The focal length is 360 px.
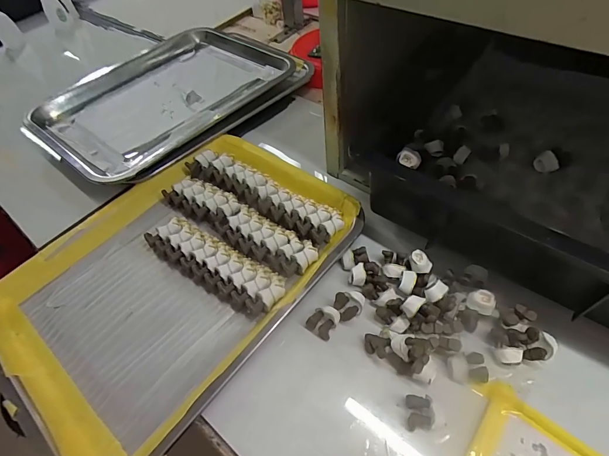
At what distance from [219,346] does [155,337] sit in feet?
0.212

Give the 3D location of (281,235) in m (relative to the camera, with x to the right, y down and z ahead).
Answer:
(-0.024, 0.008, 0.375)

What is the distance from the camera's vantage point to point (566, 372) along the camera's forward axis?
11.49 inches

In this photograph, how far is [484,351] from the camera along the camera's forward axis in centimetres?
30.7

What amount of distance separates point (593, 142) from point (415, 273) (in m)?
0.259

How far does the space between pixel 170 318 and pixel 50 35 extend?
0.912 meters

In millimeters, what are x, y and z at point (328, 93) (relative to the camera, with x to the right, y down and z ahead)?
(24, -135, 357)

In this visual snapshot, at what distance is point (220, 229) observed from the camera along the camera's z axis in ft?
1.258

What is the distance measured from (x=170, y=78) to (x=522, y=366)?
24.18 inches

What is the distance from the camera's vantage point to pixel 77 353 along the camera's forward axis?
334mm

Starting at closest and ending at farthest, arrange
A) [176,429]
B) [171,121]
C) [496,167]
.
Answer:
[176,429], [496,167], [171,121]

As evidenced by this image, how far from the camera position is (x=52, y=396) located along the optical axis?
0.310m

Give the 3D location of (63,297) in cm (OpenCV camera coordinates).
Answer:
(-24.7, 7.1, 36.7)

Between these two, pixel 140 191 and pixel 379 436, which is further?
pixel 140 191

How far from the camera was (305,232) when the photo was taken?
1.226 feet

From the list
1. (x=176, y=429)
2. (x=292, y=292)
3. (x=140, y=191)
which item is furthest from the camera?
(x=140, y=191)

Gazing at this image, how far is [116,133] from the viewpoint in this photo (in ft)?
1.638

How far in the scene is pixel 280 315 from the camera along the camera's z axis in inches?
12.67

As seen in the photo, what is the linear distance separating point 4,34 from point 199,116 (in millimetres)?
609

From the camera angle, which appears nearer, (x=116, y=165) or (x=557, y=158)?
(x=557, y=158)

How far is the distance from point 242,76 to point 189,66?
0.106 meters

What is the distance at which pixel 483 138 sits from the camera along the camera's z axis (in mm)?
402

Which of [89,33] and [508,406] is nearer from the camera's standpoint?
[508,406]
